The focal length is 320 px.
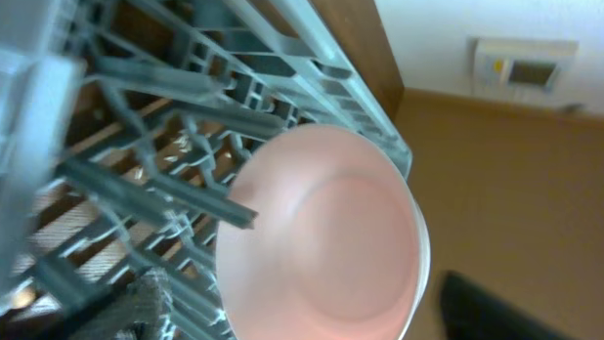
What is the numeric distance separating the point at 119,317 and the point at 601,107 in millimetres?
756

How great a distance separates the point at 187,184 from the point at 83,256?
7.6cm

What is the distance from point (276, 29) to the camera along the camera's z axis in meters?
0.18

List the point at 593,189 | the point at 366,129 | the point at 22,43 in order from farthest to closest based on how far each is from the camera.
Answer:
the point at 593,189, the point at 366,129, the point at 22,43

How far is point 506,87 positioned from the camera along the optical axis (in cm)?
57.9

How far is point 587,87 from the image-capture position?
50.9 centimetres

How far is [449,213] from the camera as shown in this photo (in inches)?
26.15

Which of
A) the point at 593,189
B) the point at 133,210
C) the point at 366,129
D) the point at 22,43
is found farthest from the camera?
the point at 593,189

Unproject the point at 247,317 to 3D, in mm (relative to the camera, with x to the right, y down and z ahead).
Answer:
(-29, 79, 169)

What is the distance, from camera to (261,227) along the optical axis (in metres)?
0.18

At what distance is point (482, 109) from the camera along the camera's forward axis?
0.68 meters

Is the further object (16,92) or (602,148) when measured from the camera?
(602,148)

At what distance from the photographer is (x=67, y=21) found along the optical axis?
0.462 ft

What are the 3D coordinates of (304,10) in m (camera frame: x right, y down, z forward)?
(0.001, -0.077, 0.152)

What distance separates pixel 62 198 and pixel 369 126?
0.28 m

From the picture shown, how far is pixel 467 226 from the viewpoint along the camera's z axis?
2.117ft

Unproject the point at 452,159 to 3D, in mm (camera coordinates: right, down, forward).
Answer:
(320, -22, 681)

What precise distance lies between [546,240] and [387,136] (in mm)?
448

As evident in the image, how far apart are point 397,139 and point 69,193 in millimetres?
327

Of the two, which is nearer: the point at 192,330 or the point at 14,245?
the point at 14,245

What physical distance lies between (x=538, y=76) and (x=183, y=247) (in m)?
0.58

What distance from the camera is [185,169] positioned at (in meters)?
0.24
